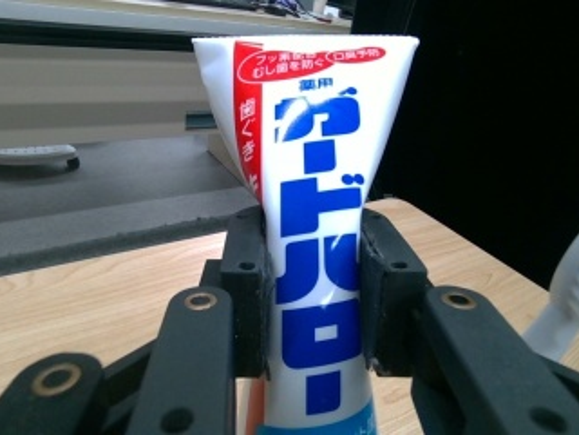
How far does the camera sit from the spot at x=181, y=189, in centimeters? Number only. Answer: 164.8
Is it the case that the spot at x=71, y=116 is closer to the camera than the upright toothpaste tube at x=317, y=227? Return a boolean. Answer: False
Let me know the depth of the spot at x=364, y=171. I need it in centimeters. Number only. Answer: 8.8
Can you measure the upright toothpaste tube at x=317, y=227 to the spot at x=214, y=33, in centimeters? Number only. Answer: 127.7
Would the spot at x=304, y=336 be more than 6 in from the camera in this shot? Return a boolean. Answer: False
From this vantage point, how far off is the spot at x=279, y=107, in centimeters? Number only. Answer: 8.6
